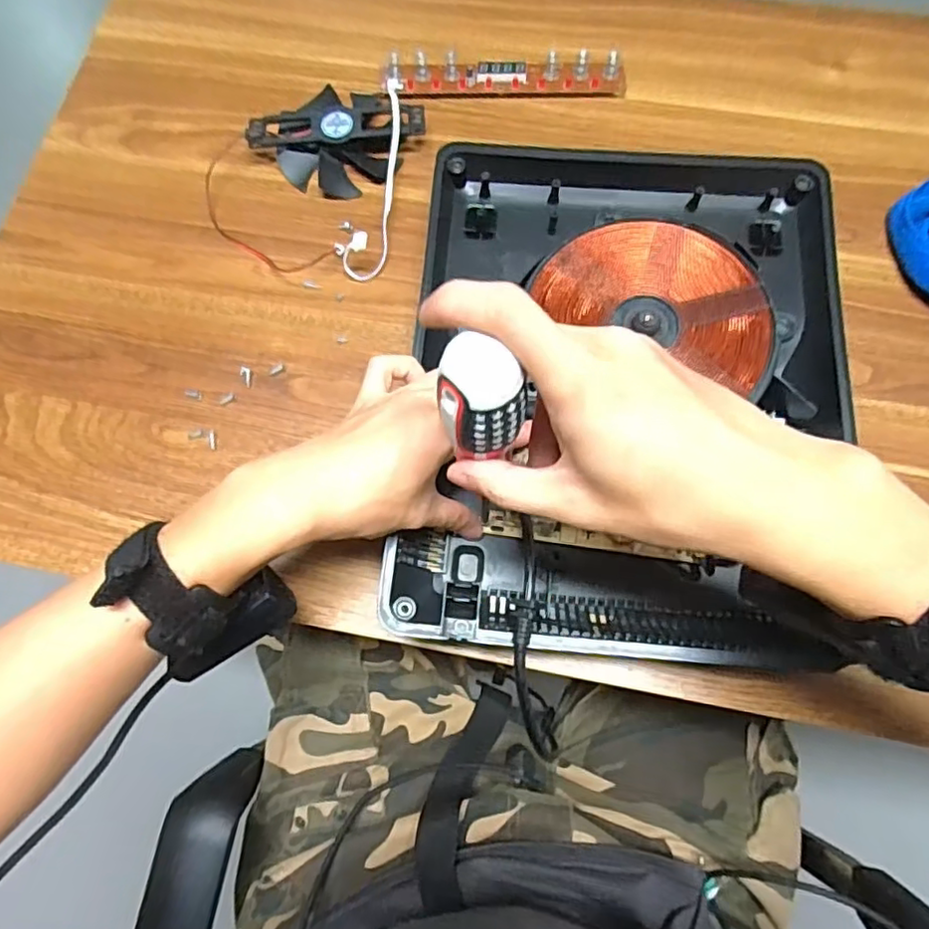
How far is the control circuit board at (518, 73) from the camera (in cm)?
53.4
